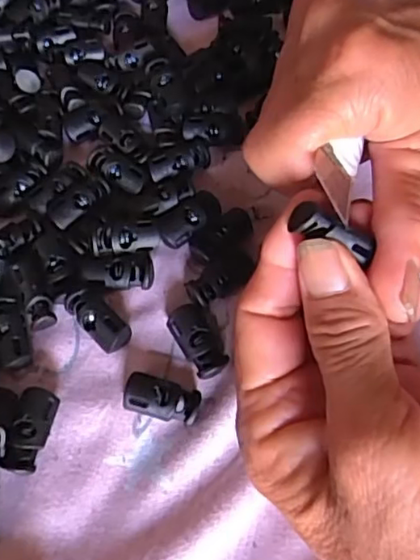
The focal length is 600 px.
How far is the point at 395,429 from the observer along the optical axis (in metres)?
0.15

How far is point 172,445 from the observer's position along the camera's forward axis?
0.734ft

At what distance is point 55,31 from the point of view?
28.2cm

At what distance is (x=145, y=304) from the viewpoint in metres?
0.24

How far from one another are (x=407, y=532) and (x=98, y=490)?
111mm

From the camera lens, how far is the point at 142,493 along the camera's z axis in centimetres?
21.8

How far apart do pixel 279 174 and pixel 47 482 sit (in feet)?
0.43

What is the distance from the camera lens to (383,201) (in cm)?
18.3

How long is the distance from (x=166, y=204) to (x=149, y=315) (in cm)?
4.7

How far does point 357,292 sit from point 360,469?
48 millimetres

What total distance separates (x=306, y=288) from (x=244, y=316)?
24 mm

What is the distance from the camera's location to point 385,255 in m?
0.17

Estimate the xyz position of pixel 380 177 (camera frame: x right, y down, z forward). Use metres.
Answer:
(0.056, -0.034, 0.190)

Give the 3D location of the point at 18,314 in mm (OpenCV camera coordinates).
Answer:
(-72, 12, 232)

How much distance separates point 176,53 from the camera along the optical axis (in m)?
0.28

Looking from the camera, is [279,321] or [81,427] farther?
[81,427]

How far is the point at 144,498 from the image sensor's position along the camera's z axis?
21.7 cm

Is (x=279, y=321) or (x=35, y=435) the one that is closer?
(x=279, y=321)

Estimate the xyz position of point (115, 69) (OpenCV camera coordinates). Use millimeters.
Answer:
(-46, -103, 281)

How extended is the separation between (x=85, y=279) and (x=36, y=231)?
0.03 meters
